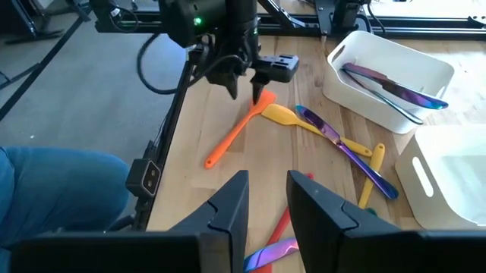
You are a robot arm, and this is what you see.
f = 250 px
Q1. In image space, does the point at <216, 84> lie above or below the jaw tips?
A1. The point at <216, 84> appears above the jaw tips in the image.

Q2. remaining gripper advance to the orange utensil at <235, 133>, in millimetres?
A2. 330 mm or so.

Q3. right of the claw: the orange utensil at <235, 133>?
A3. No.

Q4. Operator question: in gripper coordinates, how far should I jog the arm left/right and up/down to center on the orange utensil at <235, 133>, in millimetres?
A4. Shift 33 mm left and 97 mm down.

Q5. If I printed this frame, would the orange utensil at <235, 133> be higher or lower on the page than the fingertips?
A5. In the frame, the orange utensil at <235, 133> appears higher than the fingertips.

